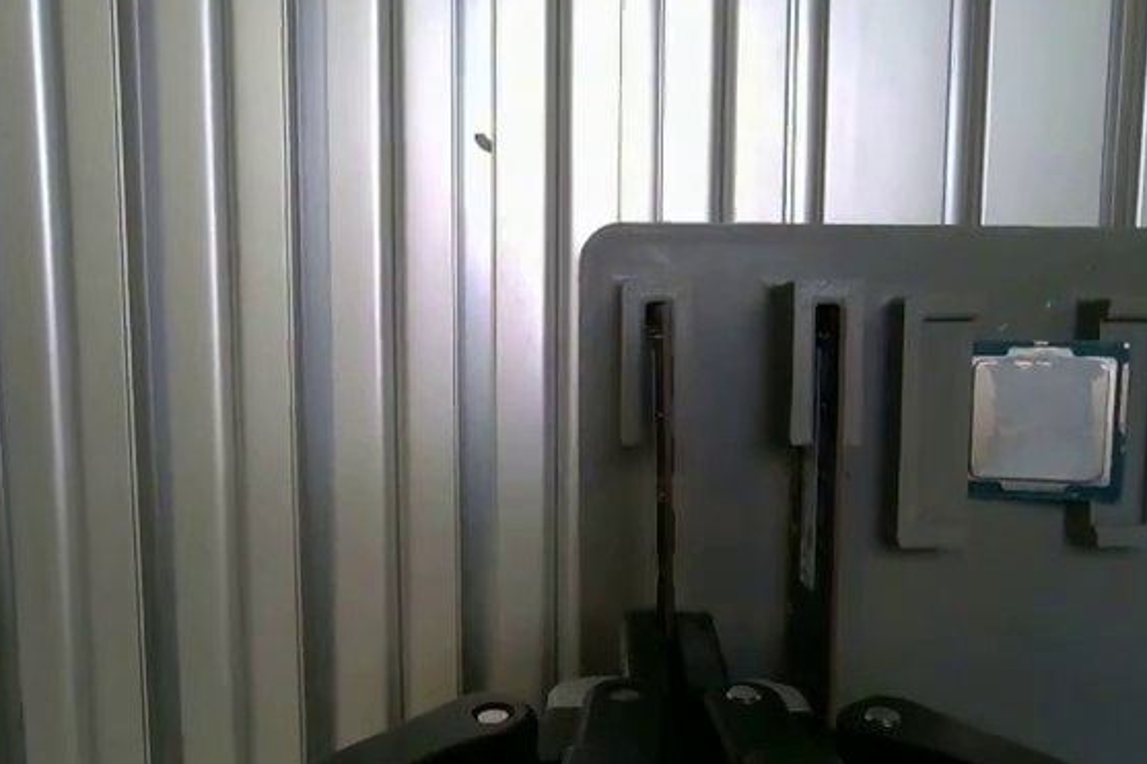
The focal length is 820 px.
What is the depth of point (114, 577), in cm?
20.2
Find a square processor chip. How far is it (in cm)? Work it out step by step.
Position in the image: (1047, 400)
Edge pixels: (1045, 499), (1051, 344)
Apparent size = √((1051 − 1045)² + (499 − 344)²) = 155 px
Actual size ≈ 3.6 cm
Depth = focal length × actual size / apparent size = 820 × 3.6 / 155 = 19.0 cm
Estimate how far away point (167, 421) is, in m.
0.198
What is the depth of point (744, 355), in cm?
19.2
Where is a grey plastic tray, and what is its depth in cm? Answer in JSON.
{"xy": [1073, 631], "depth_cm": 20.1}
